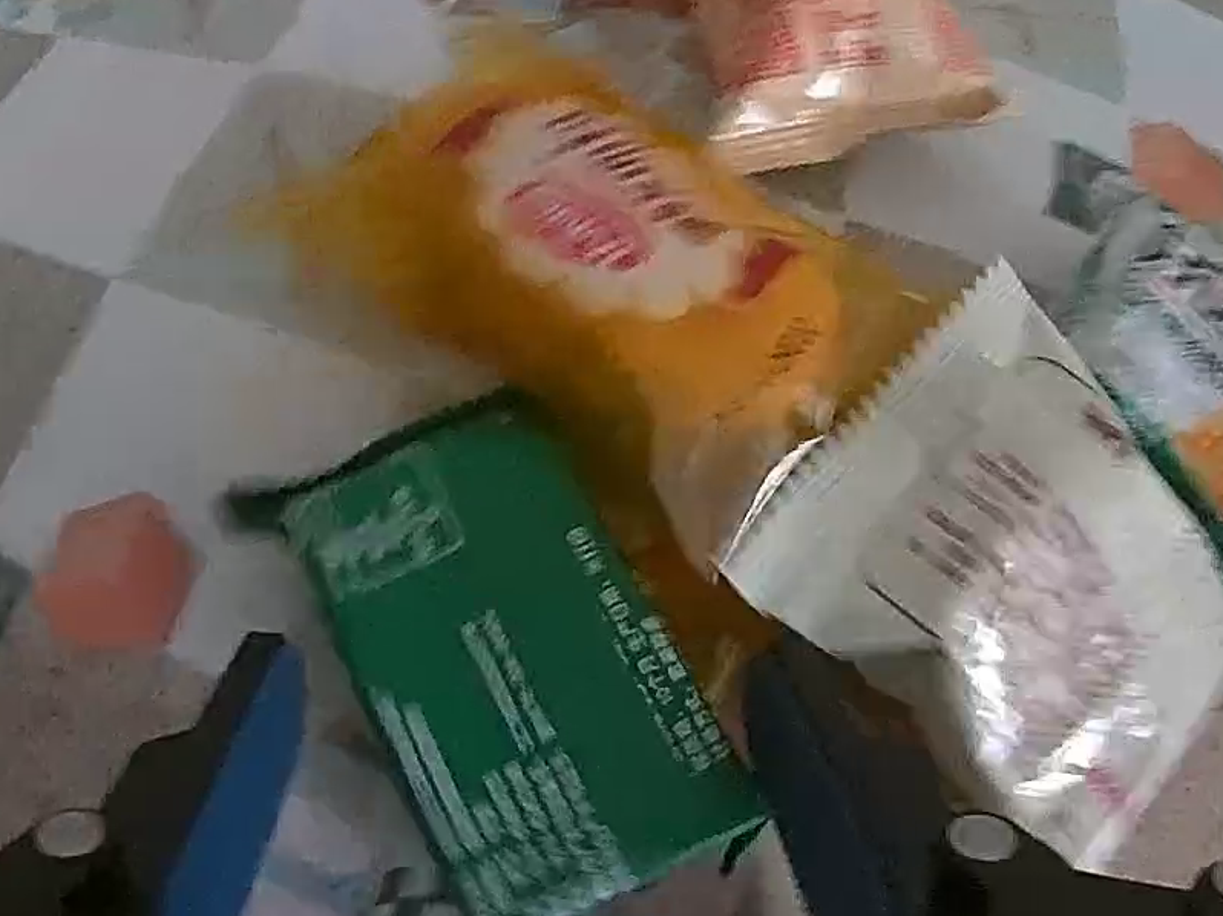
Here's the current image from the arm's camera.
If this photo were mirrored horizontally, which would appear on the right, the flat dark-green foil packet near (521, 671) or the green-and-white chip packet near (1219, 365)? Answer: The flat dark-green foil packet
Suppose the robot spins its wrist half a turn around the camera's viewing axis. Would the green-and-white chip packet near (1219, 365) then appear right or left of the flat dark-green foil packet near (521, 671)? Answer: Left
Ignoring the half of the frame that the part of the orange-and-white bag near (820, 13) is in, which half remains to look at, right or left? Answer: Left
